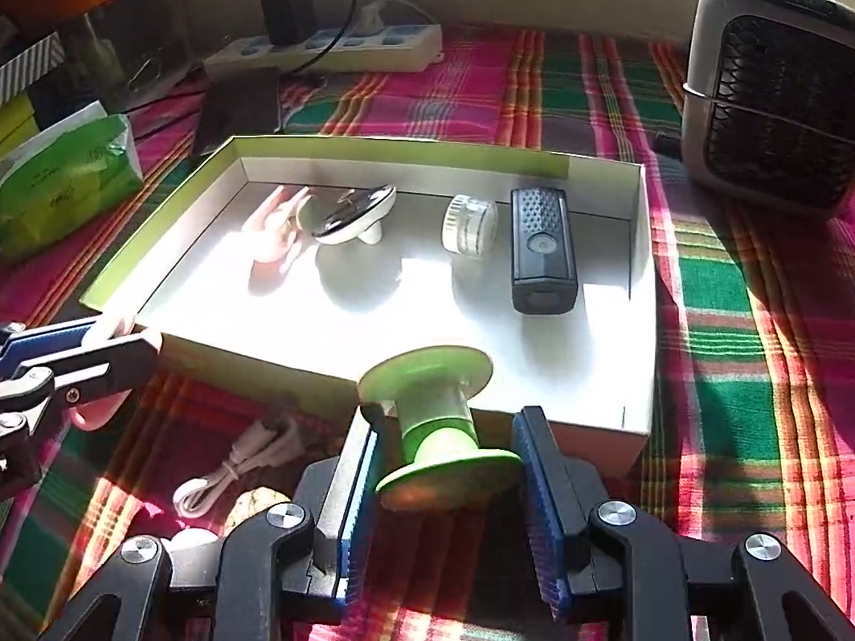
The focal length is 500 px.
Input: I'd like to know the width of the black remote seen at [543, 267].
Output: My estimate is 26 mm.
Input: the depth at the shallow white cardboard box seen at [248, 328]?
Output: Maybe 216 mm.
Input: distance from camera to the black remote seen at [543, 267]?
Output: Around 197 mm.
